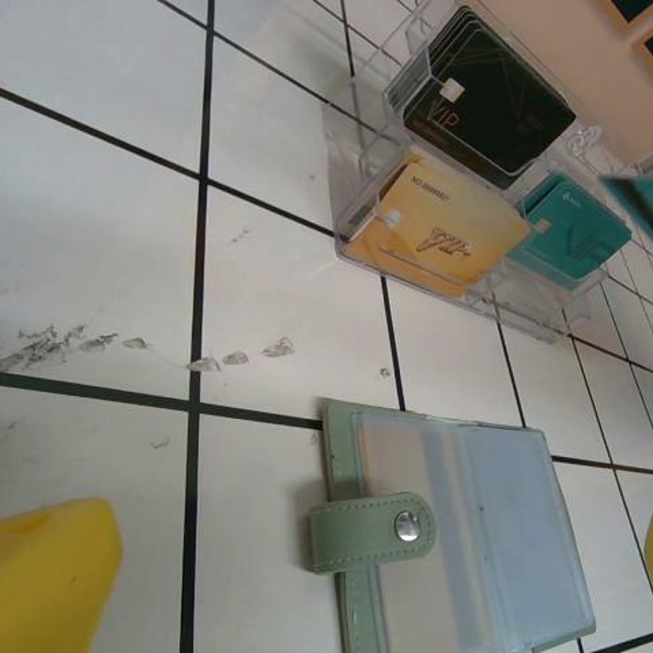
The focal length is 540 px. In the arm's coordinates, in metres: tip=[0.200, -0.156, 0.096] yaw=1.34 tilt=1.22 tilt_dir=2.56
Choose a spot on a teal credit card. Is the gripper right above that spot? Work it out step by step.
Teal credit card: at (576, 237)
Going straight down, the gripper lands at: (164, 590)
Error right in the picture ≈ 0.186 m
Error up in the picture ≈ 0.213 m
Picture right, in the arm's axes = (cos(yaw), sin(yaw)) = (cos(1.34), sin(1.34)) = (0.229, 0.973)
Picture up, in the arm's axes = (-sin(yaw), cos(yaw)) = (-0.973, 0.229)
Move = error right * picture right + error up * picture up = 0.186 * (0.229, 0.973) + 0.213 * (-0.973, 0.229) = (-0.165, 0.230) m
Goal = tip + move = (0.200, -0.156) + (-0.165, 0.230) = (0.035, 0.074) m
Length of the move = sqrt((-0.165)^2 + 0.230^2) = 0.283 m
Lined up (within 0.02 m)? 0.283 >= 0.02, so no
